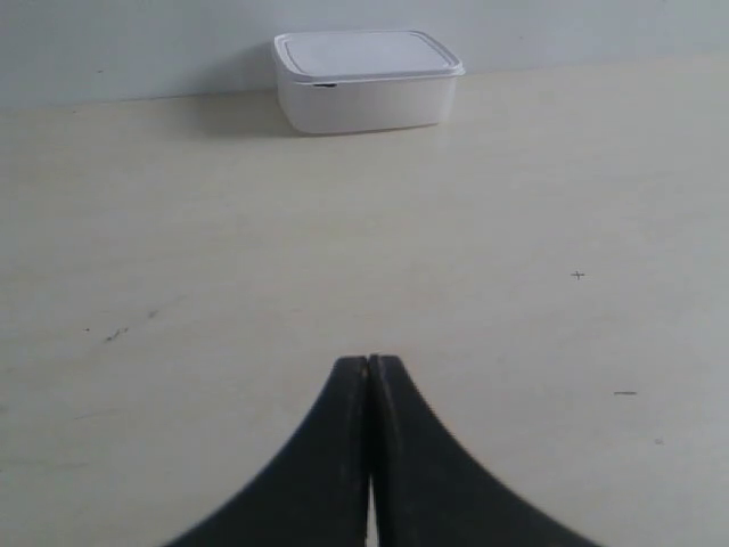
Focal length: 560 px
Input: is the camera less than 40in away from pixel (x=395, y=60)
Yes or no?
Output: Yes
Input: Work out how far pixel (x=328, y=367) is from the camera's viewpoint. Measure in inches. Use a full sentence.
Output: The estimated depth of pixel (x=328, y=367) from the camera is 13in.
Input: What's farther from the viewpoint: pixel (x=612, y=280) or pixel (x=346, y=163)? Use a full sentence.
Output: Comparing how far pixel (x=612, y=280) and pixel (x=346, y=163) are from the camera, the farther is pixel (x=346, y=163).
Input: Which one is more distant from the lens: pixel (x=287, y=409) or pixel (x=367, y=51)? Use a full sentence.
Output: Between pixel (x=287, y=409) and pixel (x=367, y=51), the more distant from the lens is pixel (x=367, y=51).
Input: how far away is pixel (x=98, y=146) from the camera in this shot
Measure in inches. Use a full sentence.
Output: Relative to the camera, pixel (x=98, y=146) sits at a depth of 21in.
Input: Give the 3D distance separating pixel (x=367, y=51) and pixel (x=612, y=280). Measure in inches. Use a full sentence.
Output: The 3D distance between pixel (x=367, y=51) and pixel (x=612, y=280) comes to 13in.
